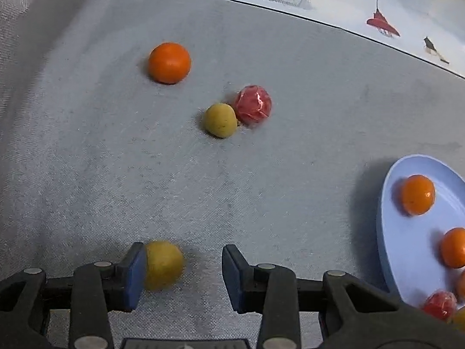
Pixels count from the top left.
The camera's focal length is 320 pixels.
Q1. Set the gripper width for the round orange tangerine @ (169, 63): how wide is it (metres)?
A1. 0.039 metres or so.

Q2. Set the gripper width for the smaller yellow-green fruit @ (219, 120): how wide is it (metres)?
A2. 0.028 metres or so.

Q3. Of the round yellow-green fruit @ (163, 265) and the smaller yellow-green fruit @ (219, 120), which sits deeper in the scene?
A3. the smaller yellow-green fruit

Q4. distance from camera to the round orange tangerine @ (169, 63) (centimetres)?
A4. The round orange tangerine @ (169, 63) sits about 26.4 centimetres away.

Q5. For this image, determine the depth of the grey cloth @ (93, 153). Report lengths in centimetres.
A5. Estimated at 22.6 centimetres.

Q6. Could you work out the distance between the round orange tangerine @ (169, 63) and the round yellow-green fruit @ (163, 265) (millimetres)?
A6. I'd say 172 millimetres.

